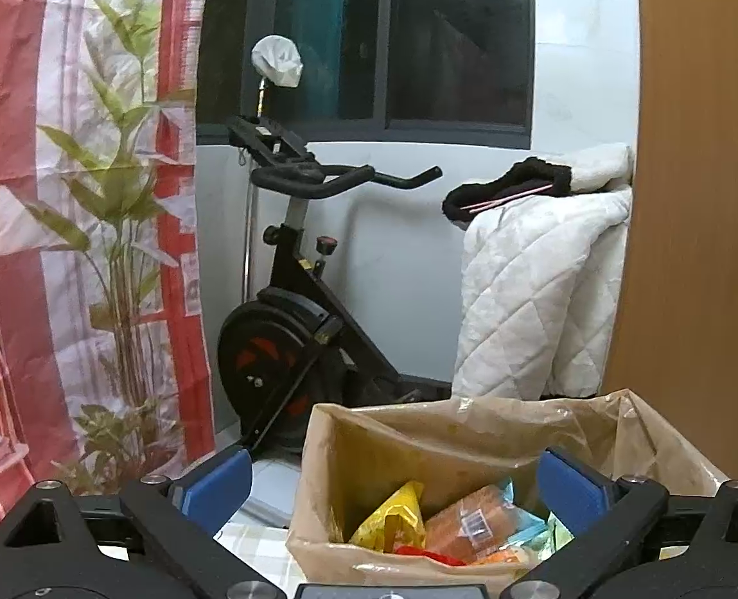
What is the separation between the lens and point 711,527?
6.4 cm

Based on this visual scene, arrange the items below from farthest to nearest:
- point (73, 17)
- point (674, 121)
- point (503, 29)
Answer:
point (503, 29) > point (73, 17) > point (674, 121)

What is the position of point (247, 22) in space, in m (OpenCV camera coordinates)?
(-0.476, -1.065, 1.598)

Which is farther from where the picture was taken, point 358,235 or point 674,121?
point 358,235

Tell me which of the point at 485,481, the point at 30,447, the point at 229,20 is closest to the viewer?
the point at 485,481

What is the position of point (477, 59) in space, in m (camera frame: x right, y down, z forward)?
(0.318, -0.743, 1.330)

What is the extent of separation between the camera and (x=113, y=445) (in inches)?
36.71

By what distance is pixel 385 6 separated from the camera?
4.641 feet

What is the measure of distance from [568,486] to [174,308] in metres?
1.063

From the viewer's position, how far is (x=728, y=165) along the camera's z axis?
49.4 centimetres

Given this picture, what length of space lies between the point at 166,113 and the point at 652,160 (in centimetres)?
92.3

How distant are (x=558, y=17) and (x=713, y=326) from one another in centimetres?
94.5

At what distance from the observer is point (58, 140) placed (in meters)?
0.724

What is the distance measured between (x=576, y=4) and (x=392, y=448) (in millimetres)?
1224

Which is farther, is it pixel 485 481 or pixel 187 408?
pixel 187 408

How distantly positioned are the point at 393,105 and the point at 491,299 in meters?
0.929

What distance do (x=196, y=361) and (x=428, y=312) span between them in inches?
27.40

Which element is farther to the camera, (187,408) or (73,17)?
(187,408)

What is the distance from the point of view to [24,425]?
0.736 meters

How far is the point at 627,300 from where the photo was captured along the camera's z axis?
1.998ft

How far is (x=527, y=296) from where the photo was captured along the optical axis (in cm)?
80.2

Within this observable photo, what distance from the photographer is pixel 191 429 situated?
1138mm

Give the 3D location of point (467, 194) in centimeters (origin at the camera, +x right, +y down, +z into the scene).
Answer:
(21.8, -24.0, 105.9)
